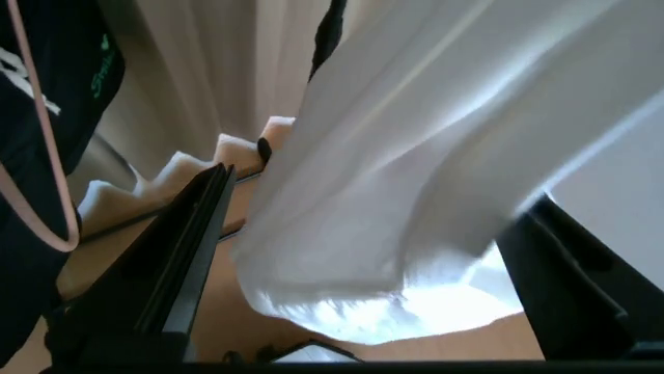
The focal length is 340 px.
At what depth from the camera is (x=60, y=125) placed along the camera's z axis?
1.455 ft

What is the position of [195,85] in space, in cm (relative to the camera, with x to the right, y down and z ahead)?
(-33.5, -25.2, 85.4)

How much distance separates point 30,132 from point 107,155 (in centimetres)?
52.6

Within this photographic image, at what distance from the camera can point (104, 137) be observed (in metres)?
0.784

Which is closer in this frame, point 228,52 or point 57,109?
point 57,109

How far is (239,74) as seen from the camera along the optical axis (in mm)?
895

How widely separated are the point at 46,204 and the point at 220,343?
2.535 ft

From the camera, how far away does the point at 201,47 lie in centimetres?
80.0

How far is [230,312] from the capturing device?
43.53 inches

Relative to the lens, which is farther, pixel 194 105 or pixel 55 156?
pixel 194 105

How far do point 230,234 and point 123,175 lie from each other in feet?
1.221

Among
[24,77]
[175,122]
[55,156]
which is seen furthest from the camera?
[175,122]

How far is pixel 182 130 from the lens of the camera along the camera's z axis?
3.247 ft

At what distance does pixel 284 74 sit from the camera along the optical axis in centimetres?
106.4

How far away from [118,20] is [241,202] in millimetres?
722

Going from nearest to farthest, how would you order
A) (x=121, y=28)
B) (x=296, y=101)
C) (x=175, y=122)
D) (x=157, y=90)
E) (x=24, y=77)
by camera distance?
(x=24, y=77), (x=121, y=28), (x=157, y=90), (x=175, y=122), (x=296, y=101)

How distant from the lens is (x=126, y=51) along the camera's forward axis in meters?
0.652

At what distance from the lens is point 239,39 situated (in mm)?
770

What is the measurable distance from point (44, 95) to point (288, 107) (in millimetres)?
902

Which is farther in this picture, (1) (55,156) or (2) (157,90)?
(2) (157,90)

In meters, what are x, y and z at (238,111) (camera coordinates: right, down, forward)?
(-0.290, -0.237, 1.085)

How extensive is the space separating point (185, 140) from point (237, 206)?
28.3cm

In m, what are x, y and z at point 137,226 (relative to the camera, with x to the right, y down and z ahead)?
(-0.633, 0.135, 1.119)
